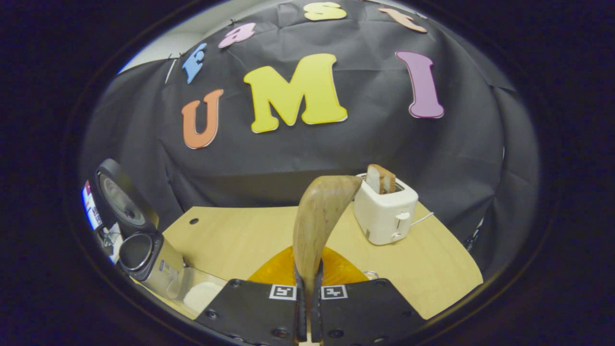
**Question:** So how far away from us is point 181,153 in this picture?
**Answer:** ~68.4 cm.

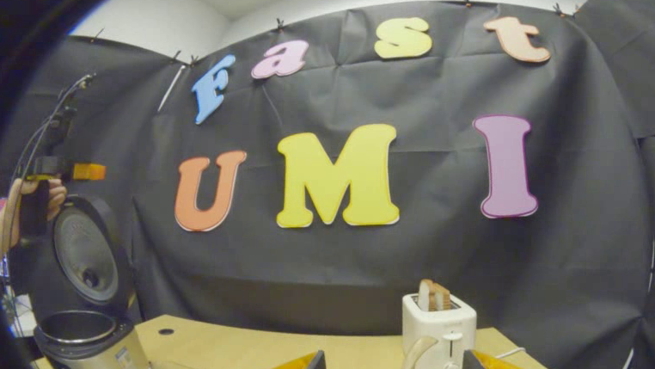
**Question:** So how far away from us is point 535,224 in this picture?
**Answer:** ~56.5 cm.

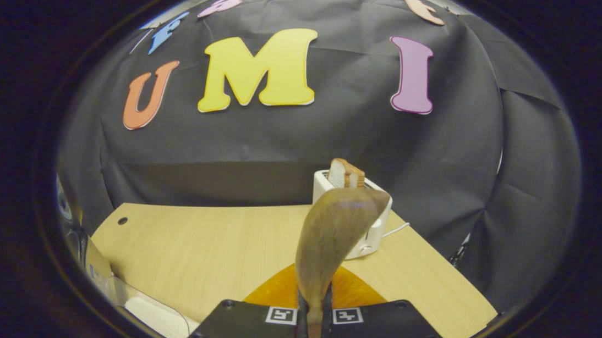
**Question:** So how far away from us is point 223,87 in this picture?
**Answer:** ~46.6 cm.

